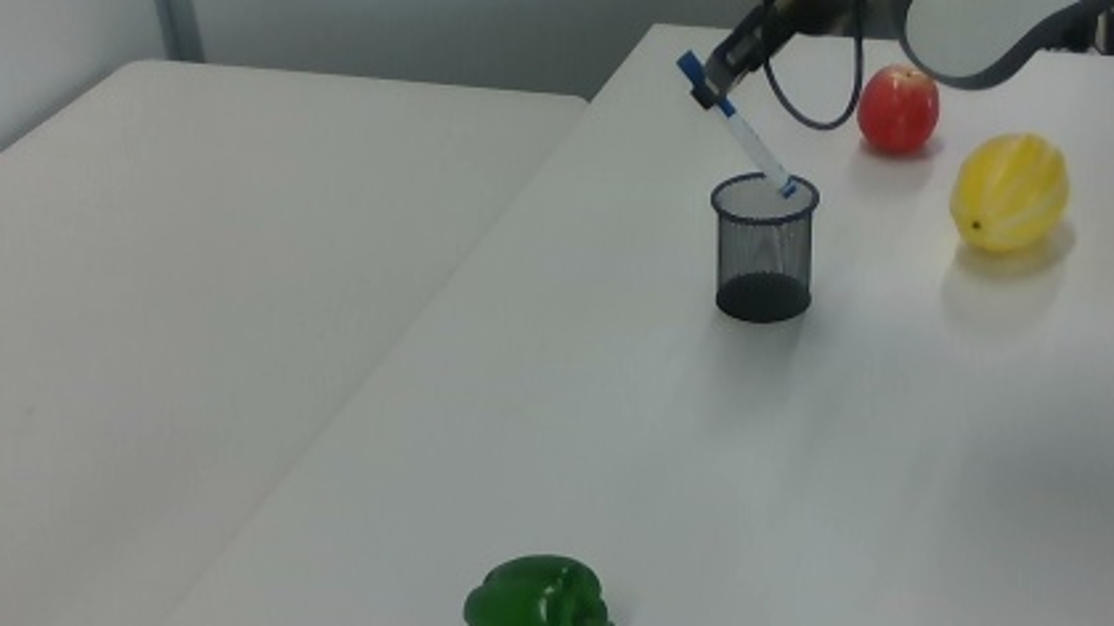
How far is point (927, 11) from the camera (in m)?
1.03
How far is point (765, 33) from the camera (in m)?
1.21
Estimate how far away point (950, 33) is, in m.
1.02
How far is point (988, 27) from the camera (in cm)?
101.3
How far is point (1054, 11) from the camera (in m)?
1.00
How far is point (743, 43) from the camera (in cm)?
121.3
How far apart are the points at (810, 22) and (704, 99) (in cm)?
13.5
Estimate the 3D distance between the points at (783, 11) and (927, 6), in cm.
18.4
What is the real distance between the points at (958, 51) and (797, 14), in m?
0.19
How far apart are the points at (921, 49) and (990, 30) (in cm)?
4.8
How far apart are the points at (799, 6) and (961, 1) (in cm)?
19.2
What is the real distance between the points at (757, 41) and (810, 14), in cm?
4.8
